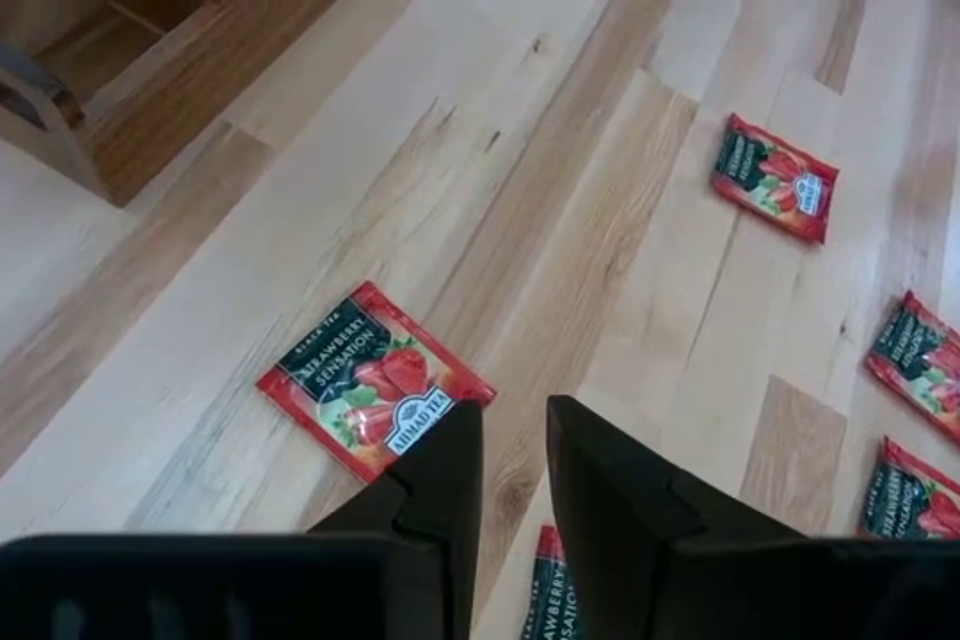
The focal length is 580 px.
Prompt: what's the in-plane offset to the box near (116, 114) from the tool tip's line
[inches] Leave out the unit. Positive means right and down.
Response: [-5.5, -2.2]

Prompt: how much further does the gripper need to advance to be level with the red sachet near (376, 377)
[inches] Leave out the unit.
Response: 4.8

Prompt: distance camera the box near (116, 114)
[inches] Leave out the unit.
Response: 8.4

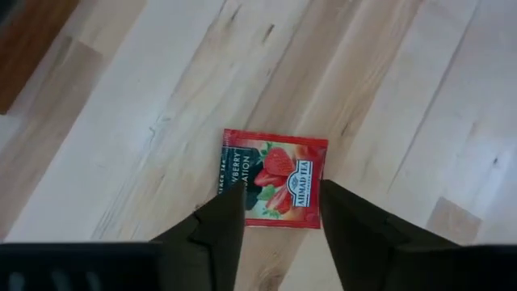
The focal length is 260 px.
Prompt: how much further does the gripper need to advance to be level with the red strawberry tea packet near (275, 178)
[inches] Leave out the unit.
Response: 2.7

